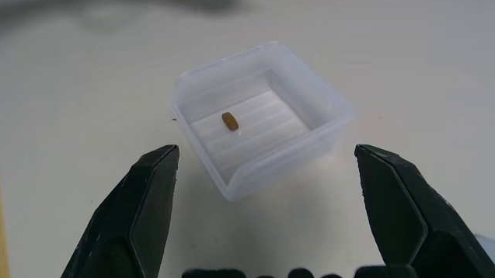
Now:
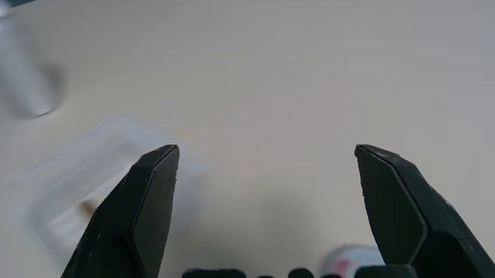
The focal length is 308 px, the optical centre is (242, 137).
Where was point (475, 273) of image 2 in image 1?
on the gripper
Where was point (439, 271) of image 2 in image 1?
on the gripper
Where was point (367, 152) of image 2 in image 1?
on the gripper
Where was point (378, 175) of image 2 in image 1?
on the gripper
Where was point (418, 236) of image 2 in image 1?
on the gripper
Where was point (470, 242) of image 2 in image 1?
on the gripper
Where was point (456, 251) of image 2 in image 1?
on the gripper
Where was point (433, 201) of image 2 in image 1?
on the gripper
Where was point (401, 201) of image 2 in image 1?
on the gripper
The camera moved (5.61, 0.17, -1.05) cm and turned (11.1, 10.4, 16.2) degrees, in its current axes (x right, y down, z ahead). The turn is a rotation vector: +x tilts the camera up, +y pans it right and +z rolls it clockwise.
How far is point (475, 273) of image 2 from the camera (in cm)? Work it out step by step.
Same point in image 1: it moves with the camera, so can't triangulate
Depth ≈ 6.5 cm
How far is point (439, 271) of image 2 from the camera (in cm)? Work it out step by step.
Same point in image 1: it moves with the camera, so can't triangulate
Depth ≈ 7.5 cm
